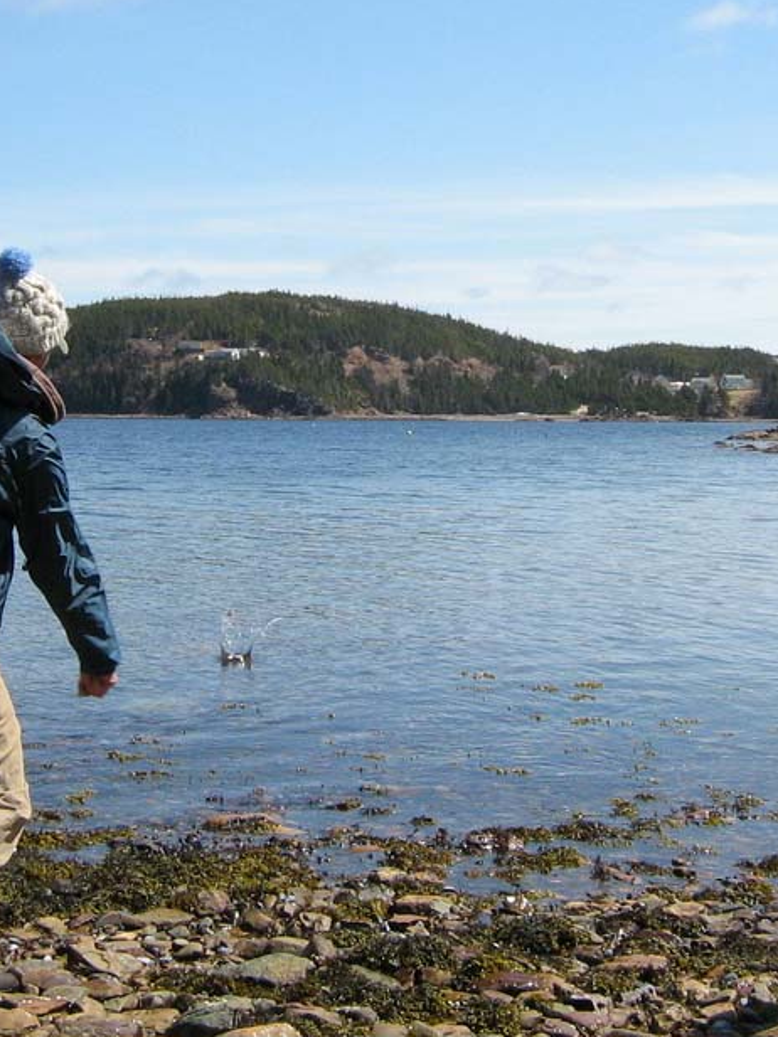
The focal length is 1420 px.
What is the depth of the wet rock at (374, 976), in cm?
697.3
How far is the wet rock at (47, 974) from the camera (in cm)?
675.0
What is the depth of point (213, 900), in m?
8.547
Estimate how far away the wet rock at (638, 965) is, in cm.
744.5
